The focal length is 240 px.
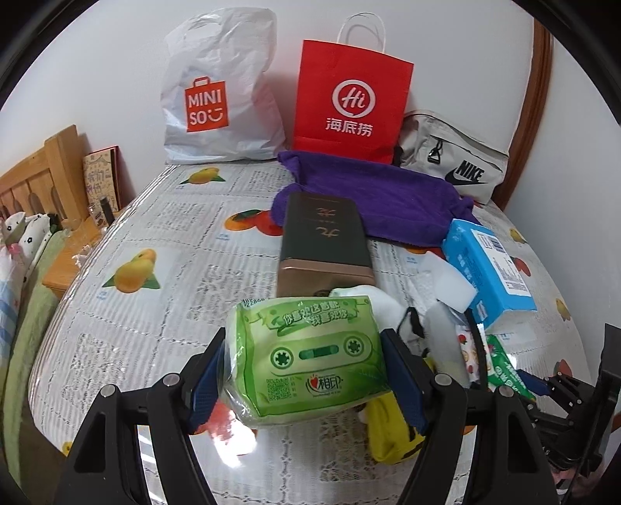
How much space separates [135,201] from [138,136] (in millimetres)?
369

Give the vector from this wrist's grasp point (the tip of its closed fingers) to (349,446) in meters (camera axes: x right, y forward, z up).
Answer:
(0.033, 0.010, -0.097)

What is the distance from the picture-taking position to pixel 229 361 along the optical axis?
89 millimetres

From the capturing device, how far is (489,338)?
216 millimetres

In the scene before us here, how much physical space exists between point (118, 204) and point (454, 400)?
2.856ft

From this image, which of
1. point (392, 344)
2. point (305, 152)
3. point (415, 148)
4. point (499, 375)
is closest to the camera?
point (392, 344)

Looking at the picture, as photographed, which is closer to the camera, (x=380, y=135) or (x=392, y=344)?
(x=392, y=344)

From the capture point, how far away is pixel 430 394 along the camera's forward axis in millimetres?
64

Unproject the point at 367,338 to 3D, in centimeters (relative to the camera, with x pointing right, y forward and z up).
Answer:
(2.8, 10.2, -3.1)

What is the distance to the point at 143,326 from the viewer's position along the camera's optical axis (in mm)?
184

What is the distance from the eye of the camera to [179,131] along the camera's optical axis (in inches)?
13.98

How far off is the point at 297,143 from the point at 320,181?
0.455 ft

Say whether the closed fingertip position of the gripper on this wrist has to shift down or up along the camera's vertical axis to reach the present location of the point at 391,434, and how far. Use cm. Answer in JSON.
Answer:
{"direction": "down", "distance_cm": 6.6}

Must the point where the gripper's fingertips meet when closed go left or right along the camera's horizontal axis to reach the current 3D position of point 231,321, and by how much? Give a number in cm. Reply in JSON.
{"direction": "left", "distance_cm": 3.1}

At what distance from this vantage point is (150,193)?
33.9 centimetres

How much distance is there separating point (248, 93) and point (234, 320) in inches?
15.36

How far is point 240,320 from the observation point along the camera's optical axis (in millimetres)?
94

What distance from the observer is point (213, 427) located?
0.459 feet

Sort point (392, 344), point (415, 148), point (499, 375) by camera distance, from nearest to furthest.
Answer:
1. point (392, 344)
2. point (499, 375)
3. point (415, 148)

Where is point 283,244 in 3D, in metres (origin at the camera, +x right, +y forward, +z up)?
(-0.020, 0.200, 0.021)

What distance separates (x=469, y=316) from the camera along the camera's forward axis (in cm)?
21.3

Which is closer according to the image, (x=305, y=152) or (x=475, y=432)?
(x=475, y=432)

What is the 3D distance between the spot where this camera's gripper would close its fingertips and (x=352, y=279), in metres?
0.072

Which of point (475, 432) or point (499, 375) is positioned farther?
point (499, 375)

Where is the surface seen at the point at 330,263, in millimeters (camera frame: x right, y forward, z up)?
(19, 186, 5)

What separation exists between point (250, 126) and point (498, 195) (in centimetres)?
82.9

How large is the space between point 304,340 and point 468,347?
194 mm
